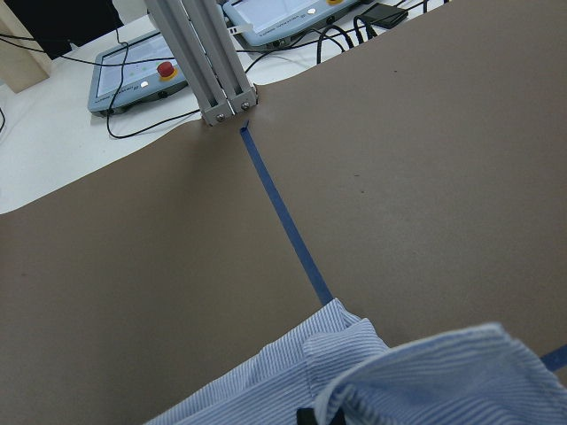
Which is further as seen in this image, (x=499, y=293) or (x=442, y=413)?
(x=499, y=293)

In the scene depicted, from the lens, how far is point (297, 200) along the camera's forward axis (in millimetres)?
388

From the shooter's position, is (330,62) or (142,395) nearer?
(142,395)

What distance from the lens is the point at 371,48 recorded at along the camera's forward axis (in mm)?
503

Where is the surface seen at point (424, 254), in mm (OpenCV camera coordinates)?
(109, 34, 319)

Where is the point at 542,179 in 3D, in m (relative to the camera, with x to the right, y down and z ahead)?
(0.208, -0.026, 0.330)

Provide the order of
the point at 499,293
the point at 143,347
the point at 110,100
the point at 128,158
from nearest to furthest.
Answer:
the point at 499,293 → the point at 143,347 → the point at 128,158 → the point at 110,100

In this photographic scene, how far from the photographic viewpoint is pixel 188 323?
340 mm

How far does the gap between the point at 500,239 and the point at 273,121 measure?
26.7 cm

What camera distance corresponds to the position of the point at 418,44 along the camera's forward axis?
18.93 inches

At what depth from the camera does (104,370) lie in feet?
1.10

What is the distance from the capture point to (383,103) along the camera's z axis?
43.8cm

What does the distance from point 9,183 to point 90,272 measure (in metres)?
0.47

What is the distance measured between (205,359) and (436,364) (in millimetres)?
177

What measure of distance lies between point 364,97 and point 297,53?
0.33 m

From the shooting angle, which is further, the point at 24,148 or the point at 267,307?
the point at 24,148

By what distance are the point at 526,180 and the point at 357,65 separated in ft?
0.79

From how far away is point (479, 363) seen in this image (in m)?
0.22

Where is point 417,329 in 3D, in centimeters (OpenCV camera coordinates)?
(9.3, 8.3, 28.6)

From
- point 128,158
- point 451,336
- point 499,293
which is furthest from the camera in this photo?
point 128,158

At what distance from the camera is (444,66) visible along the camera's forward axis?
446mm

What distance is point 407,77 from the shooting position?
17.76 inches

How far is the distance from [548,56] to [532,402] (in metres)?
0.35
